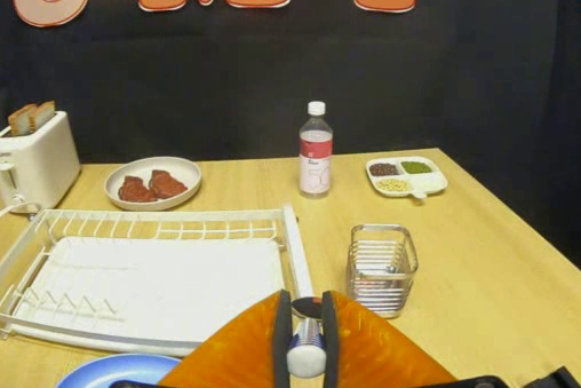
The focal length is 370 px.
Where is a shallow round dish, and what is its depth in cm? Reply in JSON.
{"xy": [152, 182], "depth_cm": 69.3}
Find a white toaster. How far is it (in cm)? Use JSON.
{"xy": [31, 160], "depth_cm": 52.5}
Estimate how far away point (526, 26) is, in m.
0.819
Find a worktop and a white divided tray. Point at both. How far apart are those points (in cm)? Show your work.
Worktop: at (509, 275), depth ≈ 42.9 cm
White divided tray: at (406, 175), depth ≈ 71.8 cm
Gap across the image ≈ 15.6 cm
Depth gap = 71.8 − 42.9 = 28.9 cm
Straight-line distance = √(gap across the image² + depth gap²) = √(15.6² + 28.9²) = 32.8 cm
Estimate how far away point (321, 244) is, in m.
0.544
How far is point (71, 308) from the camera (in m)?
0.360
